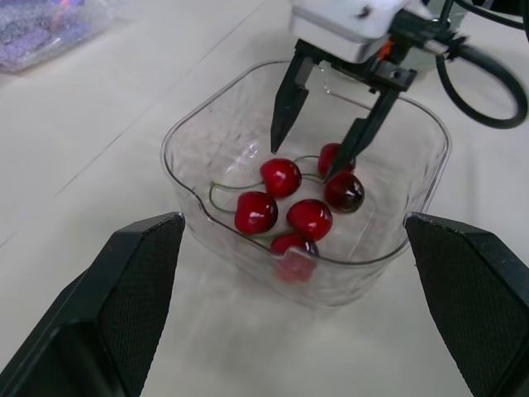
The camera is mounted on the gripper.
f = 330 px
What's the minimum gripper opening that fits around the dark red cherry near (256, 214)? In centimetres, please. It measures about 3.0 centimetres.
